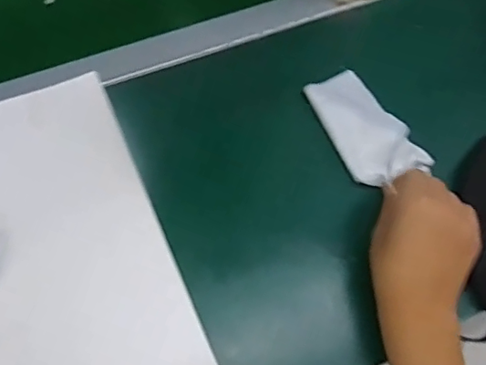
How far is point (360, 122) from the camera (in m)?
0.520
